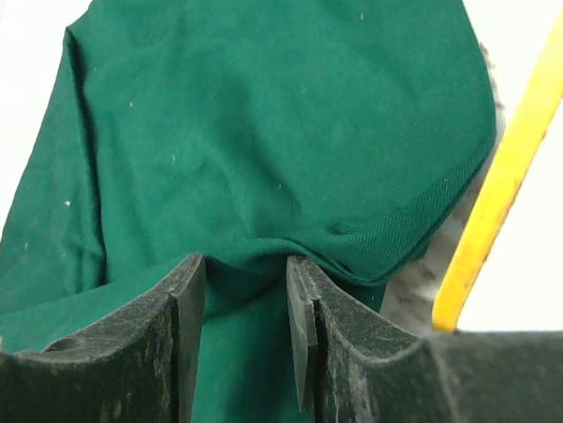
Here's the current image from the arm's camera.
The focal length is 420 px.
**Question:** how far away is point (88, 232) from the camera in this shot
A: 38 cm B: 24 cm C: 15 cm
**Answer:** B

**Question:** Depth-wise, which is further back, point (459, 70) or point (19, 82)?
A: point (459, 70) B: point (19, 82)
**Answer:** B

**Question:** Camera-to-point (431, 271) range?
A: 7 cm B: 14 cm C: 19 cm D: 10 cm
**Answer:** B

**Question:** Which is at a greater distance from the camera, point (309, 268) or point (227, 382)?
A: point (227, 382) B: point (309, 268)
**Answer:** A

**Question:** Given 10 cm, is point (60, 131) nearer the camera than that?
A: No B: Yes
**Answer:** A

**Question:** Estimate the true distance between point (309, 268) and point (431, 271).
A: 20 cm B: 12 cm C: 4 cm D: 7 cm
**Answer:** C

